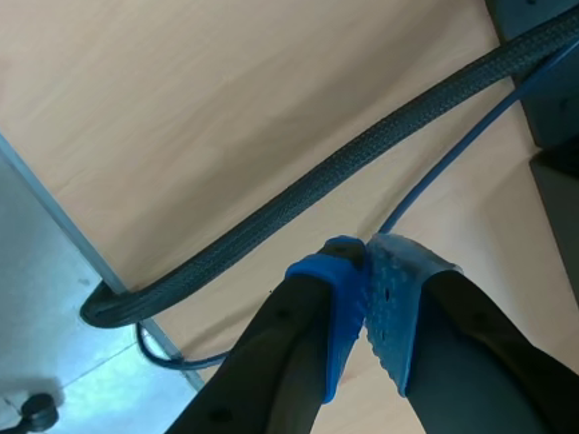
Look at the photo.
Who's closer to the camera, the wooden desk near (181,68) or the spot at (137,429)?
the wooden desk near (181,68)
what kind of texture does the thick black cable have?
it has a woven, braided mesh texture.
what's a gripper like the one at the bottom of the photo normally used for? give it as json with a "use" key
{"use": "grasping and holding objects"}
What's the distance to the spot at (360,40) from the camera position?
26.3 cm
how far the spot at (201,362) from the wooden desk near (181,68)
16.1 cm
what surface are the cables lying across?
a light wood-look tabletop
